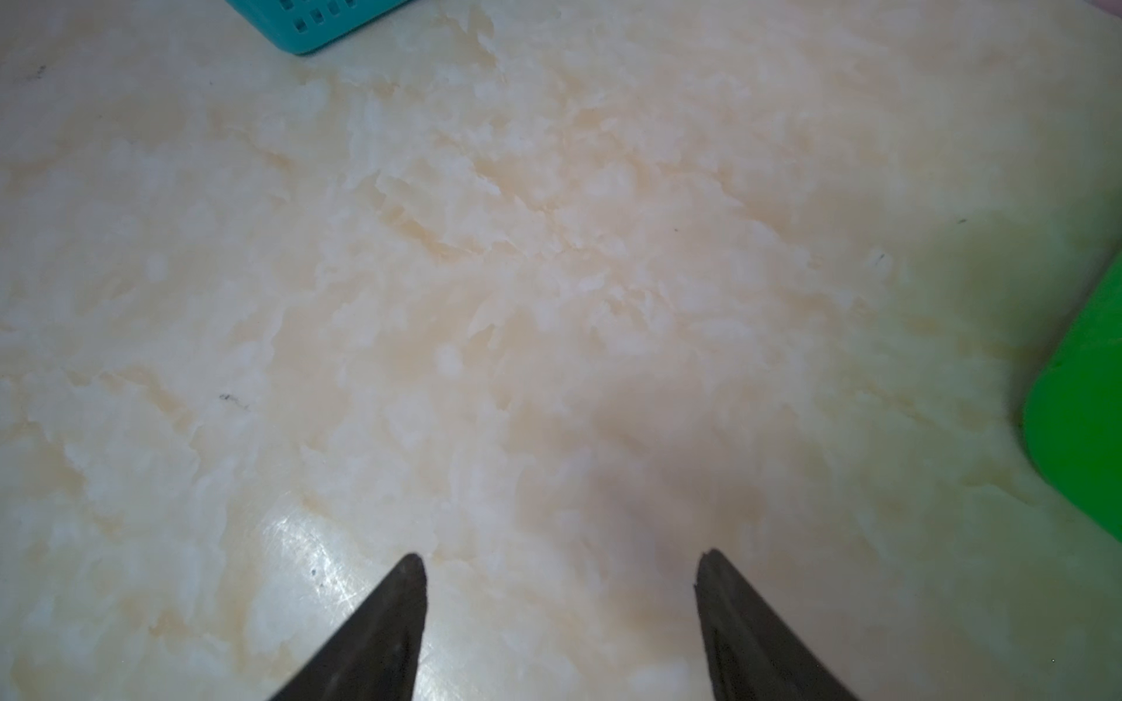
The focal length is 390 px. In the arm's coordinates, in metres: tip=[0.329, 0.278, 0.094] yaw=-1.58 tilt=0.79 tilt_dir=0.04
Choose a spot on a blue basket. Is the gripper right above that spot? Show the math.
Blue basket: pixel (298, 25)
Going straight down, the gripper lands at: (562, 536)
Gap right in the image: about -0.150 m
Gap up in the image: about 0.259 m
Image right, in the arm's axes = (cos(yaw), sin(yaw)) = (cos(-1.58), sin(-1.58)) = (-0.009, -1.000)
Image up, in the arm's axes = (-sin(yaw), cos(yaw)) = (1.000, -0.009)
Move = gap right * image right + gap up * image up = -0.150 * (-0.009, -1.000) + 0.259 * (1.000, -0.009) = (0.260, 0.148) m
Goal = tip + move = (0.329, 0.278) + (0.260, 0.148) = (0.589, 0.426) m
Distance to move = sqrt(0.260^2 + 0.148^2) = 0.299 m
Lined up (within 0.02 m)? 0.299 >= 0.02, so no
